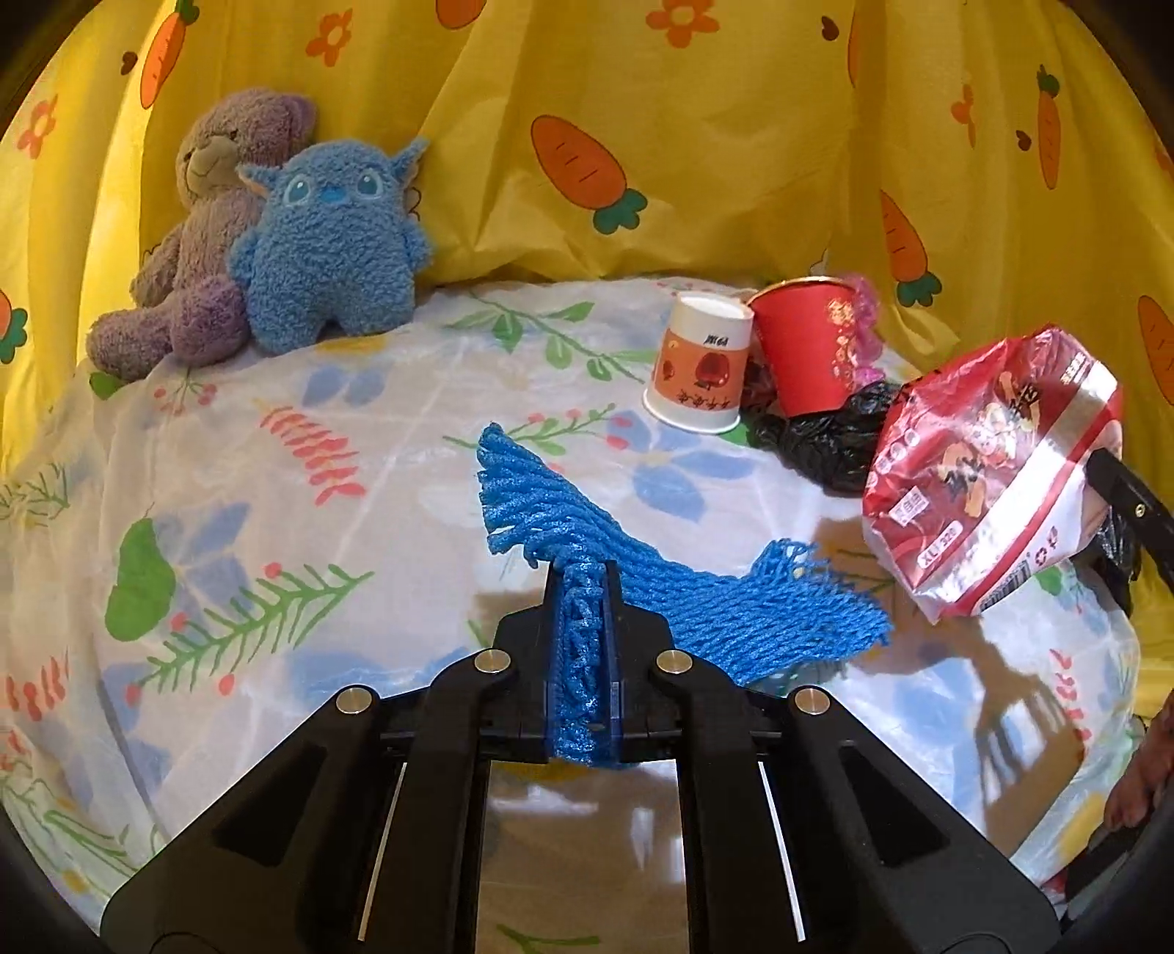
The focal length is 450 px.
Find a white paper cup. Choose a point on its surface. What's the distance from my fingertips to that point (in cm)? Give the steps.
Where the fingertips would meet: at (580, 584), depth ≈ 13.1 cm
White paper cup: at (695, 389), depth ≈ 27.7 cm
Forward = object depth - fingertip depth = 27.7 - 13.1 = 14.6 cm
Right of the fingertips ≈ 7.3 cm
Down from the fingertips ≈ -8.5 cm
Straight-line distance = √(forward² + right² + down²) = √(14.6² + 7.3² + (-8.5)²) = 18.4 cm
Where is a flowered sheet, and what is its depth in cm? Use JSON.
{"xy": [238, 541], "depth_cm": 17.3}
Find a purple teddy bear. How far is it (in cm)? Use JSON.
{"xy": [210, 326], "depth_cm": 26.8}
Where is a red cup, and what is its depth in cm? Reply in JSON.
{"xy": [805, 319], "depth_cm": 23.8}
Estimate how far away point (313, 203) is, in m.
0.28
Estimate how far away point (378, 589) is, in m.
0.17
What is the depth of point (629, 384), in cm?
33.3
